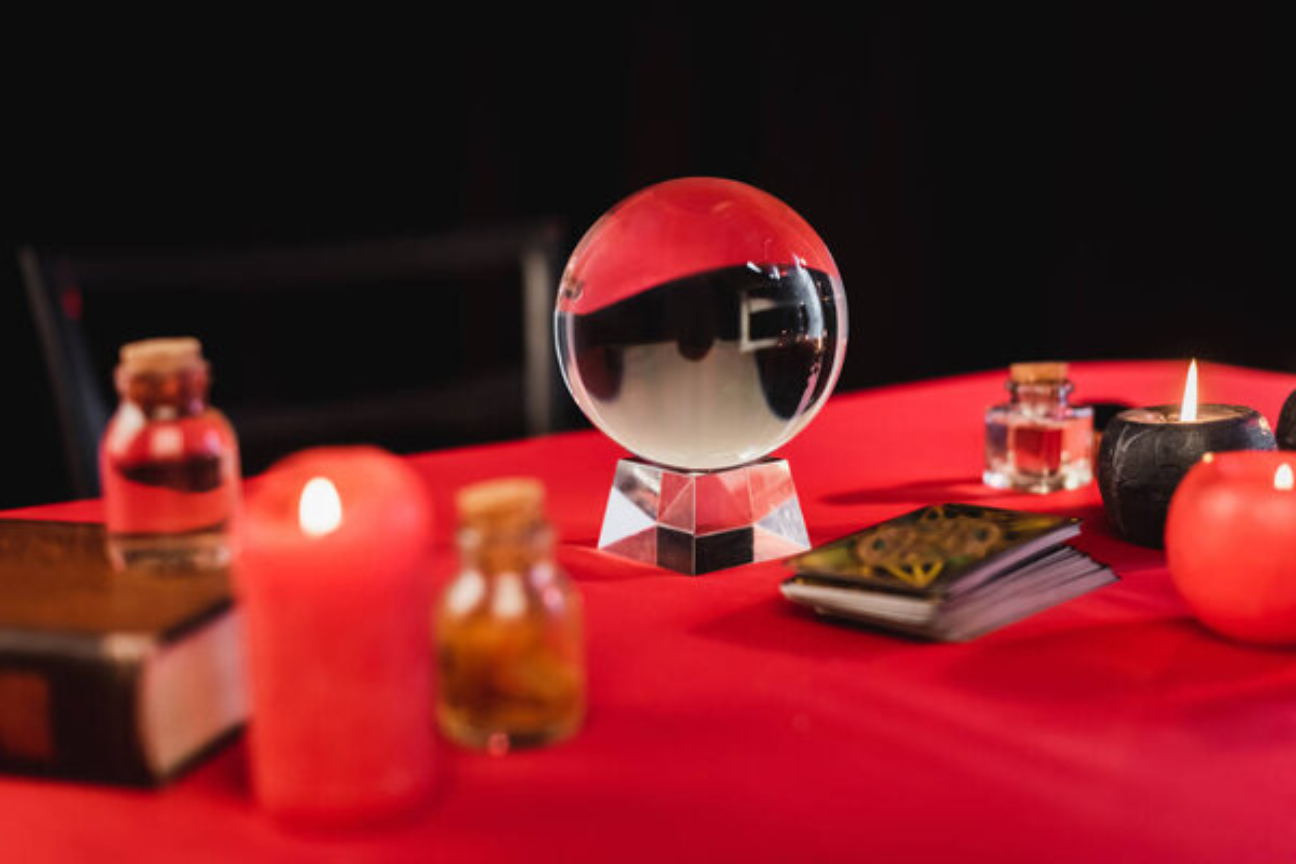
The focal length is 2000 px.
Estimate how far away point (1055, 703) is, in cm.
62.2
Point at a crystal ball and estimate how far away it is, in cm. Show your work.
Position in the image: (700, 322)
Edges: (601, 428), (800, 217)
Span in the image = sqrt((800 - 601)^2 + (428 - 217)^2) = 290 px
Physical span: about 10.8 cm
Depth = focal length * physical span / span in the image = 2000 * 10.8 / 290 = 74.5 cm
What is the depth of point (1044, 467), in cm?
85.7
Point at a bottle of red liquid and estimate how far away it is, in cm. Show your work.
Position in the image: (169, 463)
Edges: (160, 340), (176, 569)
Span in the image = sqrt((176 - 160)^2 + (569 - 340)^2) = 230 px
Physical span: about 7.4 cm
Depth = focal length * physical span / span in the image = 2000 * 7.4 / 230 = 64.3 cm
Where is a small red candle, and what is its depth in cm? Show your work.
Position in the image: (338, 633)
Edges: (338, 448), (342, 819)
Span in the image = sqrt((342 - 338)^2 + (819 - 448)^2) = 371 px
Physical span: about 10.0 cm
Depth = focal length * physical span / span in the image = 2000 * 10.0 / 371 = 53.9 cm
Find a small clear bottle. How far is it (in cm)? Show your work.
Position in the image: (508, 627)
Edges: (504, 480), (513, 748)
Span in the image = sqrt((513 - 504)^2 + (748 - 480)^2) = 268 px
Physical span: about 7.6 cm
Depth = focal length * physical span / span in the image = 2000 * 7.6 / 268 = 56.7 cm
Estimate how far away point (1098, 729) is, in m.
0.605
